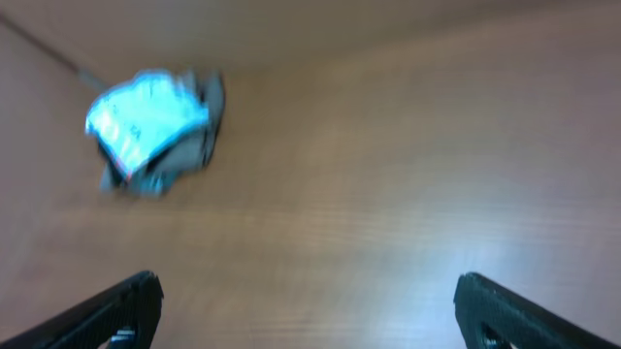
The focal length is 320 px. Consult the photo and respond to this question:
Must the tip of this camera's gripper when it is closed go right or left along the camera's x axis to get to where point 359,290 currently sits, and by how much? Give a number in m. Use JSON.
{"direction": "right", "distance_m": 0.072}

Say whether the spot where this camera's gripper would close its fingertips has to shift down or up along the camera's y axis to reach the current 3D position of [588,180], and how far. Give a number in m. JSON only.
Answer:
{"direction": "up", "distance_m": 0.025}

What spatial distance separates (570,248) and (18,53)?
1215mm

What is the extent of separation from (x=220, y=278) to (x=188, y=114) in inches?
13.82

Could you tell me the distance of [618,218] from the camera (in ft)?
1.174

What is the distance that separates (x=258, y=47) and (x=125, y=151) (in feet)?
1.187

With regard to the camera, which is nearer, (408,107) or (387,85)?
(408,107)

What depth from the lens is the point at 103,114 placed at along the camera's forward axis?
25.79 inches

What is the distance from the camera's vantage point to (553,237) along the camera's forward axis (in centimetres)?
37.4

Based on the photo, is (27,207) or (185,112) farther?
(27,207)

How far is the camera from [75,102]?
3.054ft

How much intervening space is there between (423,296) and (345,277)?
10.6 centimetres

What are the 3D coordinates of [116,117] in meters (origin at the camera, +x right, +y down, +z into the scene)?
(-0.396, -0.115, 0.649)

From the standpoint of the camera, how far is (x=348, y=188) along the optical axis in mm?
521

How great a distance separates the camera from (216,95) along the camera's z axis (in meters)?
0.773

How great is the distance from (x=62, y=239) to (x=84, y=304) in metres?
0.915

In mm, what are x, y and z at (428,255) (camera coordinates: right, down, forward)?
(162, 111, 422)

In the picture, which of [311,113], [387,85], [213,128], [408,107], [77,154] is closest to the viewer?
[408,107]

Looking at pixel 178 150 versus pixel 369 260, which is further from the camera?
pixel 178 150

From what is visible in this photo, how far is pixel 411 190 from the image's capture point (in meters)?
0.475

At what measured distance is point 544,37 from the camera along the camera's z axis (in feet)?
1.663

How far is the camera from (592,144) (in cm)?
40.4

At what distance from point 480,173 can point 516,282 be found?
15.1cm

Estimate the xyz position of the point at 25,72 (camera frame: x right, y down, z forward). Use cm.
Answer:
(-74.5, -26.7, 82.5)

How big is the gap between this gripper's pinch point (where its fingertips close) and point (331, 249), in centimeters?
39.7

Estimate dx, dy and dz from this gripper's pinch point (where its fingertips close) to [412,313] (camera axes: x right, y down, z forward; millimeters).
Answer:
(133, 143, 301)

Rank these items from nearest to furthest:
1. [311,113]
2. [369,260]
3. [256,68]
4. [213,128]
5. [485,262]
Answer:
[485,262], [369,260], [311,113], [213,128], [256,68]
